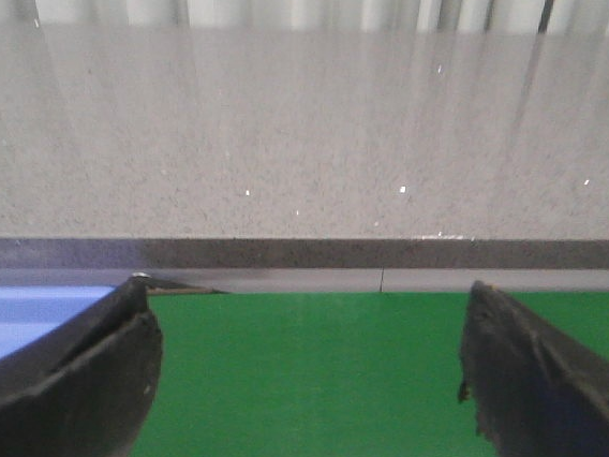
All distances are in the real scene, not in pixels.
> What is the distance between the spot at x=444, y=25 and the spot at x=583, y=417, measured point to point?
108.0 cm
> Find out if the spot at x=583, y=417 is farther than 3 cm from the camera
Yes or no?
yes
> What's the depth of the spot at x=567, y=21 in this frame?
101.0 cm
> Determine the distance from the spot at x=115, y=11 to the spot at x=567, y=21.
87.9 cm
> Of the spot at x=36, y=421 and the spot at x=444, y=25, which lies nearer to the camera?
the spot at x=36, y=421
